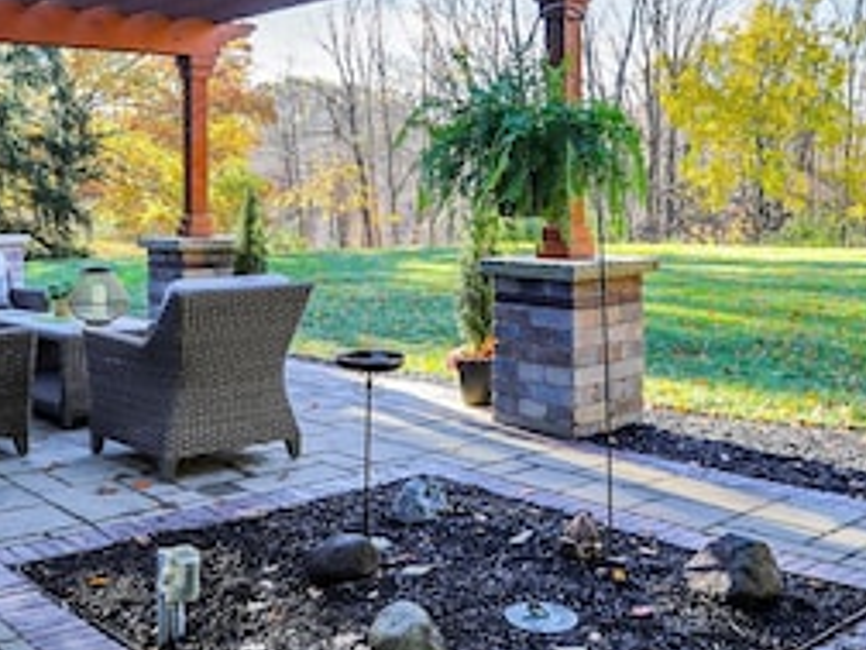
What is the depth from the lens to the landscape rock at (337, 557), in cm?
328.5
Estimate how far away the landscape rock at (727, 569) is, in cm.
312.3
